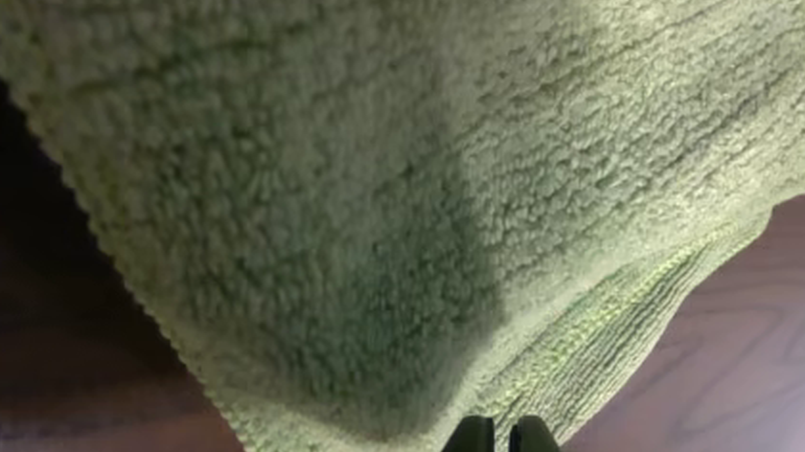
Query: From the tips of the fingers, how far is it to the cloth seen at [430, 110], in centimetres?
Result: 5.2
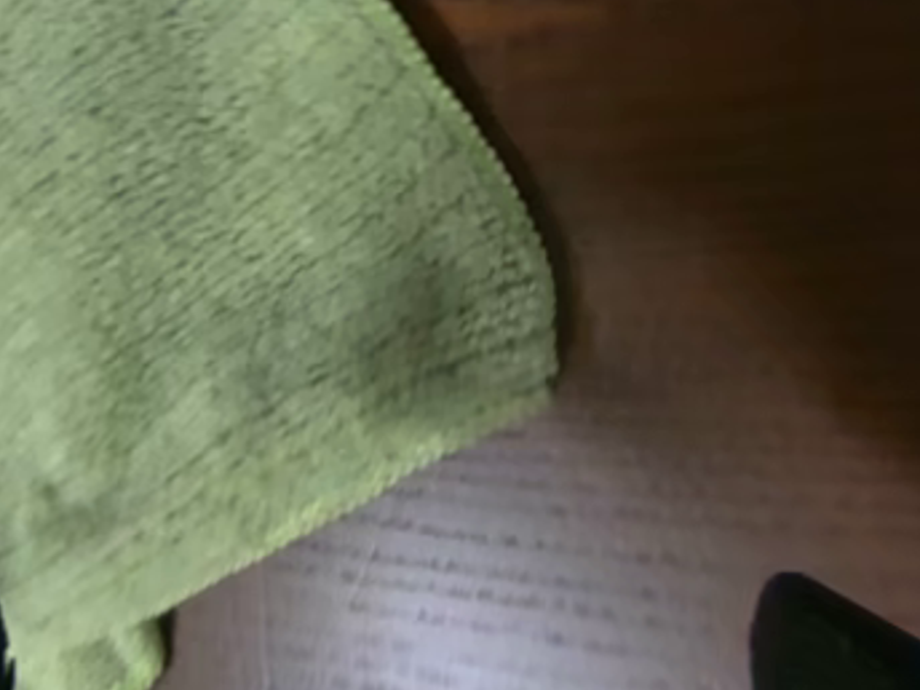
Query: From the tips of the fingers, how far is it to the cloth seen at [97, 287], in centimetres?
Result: 9.5
